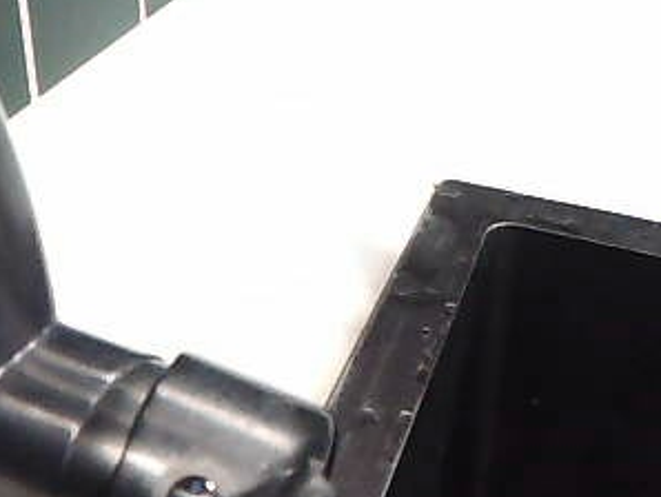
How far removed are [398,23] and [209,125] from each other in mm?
154

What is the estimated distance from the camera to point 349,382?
0.988ft

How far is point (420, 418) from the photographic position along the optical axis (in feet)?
0.979

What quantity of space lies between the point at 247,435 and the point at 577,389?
0.861 feet

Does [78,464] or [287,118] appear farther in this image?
[287,118]

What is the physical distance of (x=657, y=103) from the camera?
0.477m

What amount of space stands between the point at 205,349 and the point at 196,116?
0.152 metres

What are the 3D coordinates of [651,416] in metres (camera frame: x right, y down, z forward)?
(0.119, 0.062, 0.395)

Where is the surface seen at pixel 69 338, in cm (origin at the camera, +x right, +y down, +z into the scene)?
(-4.6, 1.6, 17.5)

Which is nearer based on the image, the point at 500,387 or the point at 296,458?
the point at 296,458

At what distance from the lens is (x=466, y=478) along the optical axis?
41.6cm

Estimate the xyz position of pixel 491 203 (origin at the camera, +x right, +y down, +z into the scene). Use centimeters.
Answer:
(6.1, -1.8, 38.7)

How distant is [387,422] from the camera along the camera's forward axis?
28.9cm

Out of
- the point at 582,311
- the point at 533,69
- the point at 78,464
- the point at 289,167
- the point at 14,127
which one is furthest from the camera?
the point at 533,69

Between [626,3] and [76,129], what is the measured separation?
1.176 feet

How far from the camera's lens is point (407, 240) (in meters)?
0.377

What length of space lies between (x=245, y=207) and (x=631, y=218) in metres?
0.145

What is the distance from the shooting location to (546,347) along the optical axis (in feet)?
1.290

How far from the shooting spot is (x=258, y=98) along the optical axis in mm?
468

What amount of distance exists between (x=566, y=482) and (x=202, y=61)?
0.232 metres

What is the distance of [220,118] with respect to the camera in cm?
45.0

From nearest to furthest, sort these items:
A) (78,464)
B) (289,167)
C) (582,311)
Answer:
(78,464)
(582,311)
(289,167)

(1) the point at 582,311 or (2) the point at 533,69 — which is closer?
(1) the point at 582,311
